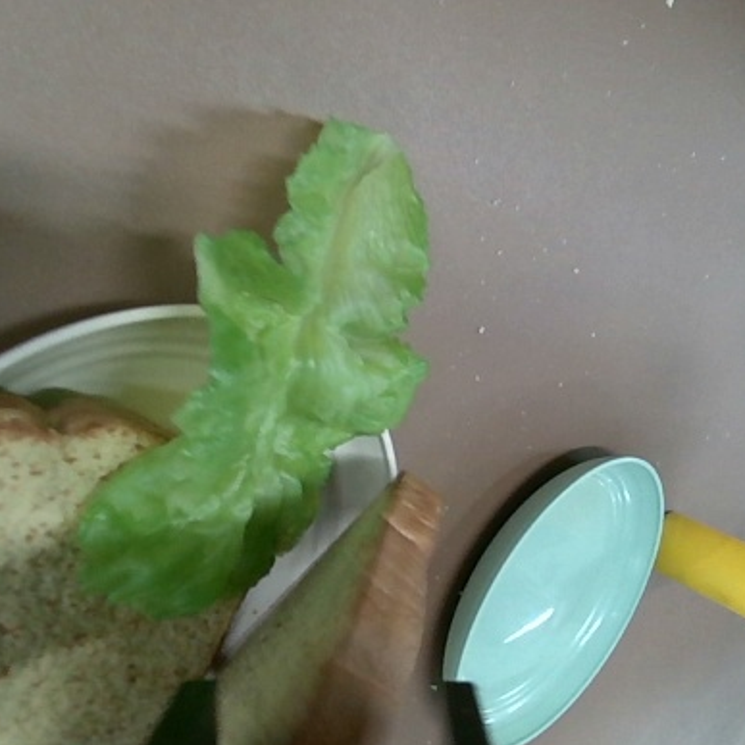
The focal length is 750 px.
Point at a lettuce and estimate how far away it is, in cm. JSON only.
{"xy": [183, 530], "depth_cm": 21.5}
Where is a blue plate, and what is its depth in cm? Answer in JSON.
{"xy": [559, 578], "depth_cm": 48.0}
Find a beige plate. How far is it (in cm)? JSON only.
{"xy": [141, 357], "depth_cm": 21.4}
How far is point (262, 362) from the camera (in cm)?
21.1
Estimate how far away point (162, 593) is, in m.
0.22
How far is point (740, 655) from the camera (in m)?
0.97
